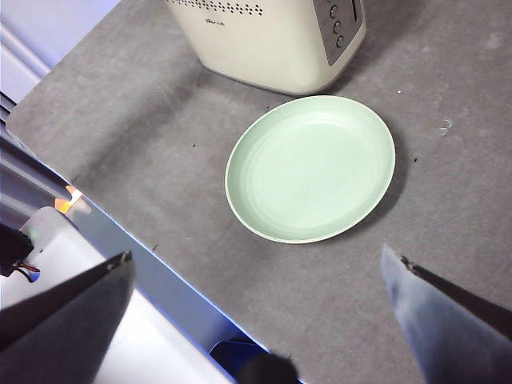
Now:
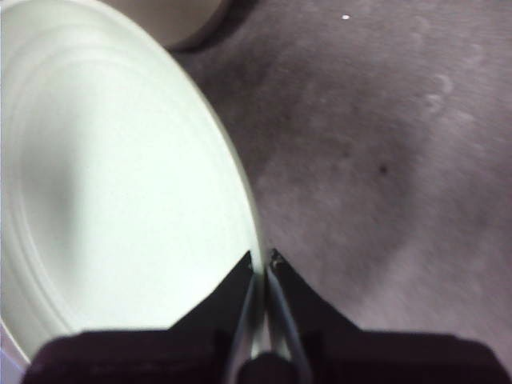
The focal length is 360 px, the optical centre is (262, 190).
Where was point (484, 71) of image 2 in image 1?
[468, 119]
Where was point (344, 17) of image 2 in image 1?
[398, 91]
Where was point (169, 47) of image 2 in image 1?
[303, 94]
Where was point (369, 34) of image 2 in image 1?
[411, 100]
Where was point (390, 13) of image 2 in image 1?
[423, 92]
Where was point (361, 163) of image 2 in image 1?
[403, 156]
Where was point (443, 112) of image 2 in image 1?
[447, 135]
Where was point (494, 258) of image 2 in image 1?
[471, 200]
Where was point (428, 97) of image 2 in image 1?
[440, 128]
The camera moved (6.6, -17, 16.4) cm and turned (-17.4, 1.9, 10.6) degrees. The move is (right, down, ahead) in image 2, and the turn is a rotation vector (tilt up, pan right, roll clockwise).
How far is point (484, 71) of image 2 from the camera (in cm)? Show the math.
Same point in image 1: (468, 119)
Lens distortion: small
With the camera's turn undone = (468, 119) rotated by (17.4, -1.9, -10.6) degrees = (449, -45)
Disparity in y = -45 - 71 = -116 px
Pixels from centre = -45 - 190 = -235 px
Depth = (focal length · move down - pixels from centre · move ahead) / disparity = (360 · (-17) - (-235) · 16.4) / (-116) = (-6120 - (-3854)) / (-116) = -2266 / (-116) = 19.5 cm
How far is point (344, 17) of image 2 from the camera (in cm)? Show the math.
Same point in image 1: (398, 91)
Lens distortion: small
With the camera's turn undone = (398, 91) rotated by (17.4, -1.9, -10.6) degrees = (370, -67)
Disparity in y = -67 - 17 = -84 px
Pixels from centre = -67 - 190 = -257 px
Depth = (focal length · move down - pixels from centre · move ahead) / disparity = (360 · (-17) - (-257) · 16.4) / (-84) = (-6120 - (-4214.8)) / (-84) = -1905.2 / (-84) = 22.7 cm
